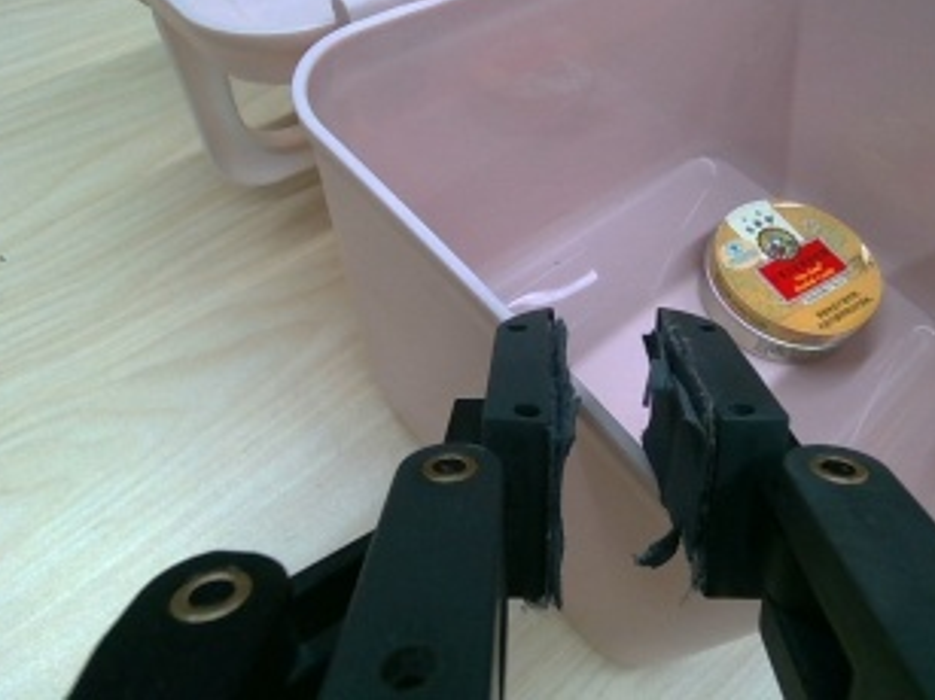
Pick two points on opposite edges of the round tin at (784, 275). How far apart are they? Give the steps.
True span ≈ 6.7 cm
Edge pixels: (726, 217), (844, 335)
Apparent span = √((844 − 726)² + (335 − 217)²) = 167 px
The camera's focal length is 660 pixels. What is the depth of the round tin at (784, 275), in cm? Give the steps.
Depth = focal length × true span ÷ apparent span = 660 × 6.7 ÷ 167 = 26.5 cm
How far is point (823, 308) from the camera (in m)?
0.25
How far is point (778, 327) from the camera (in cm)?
24.6
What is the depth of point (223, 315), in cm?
25.1
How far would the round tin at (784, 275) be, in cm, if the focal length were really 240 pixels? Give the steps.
Depth = focal length × true span ÷ apparent span = 240 × 6.7 ÷ 167 = 9.6 cm
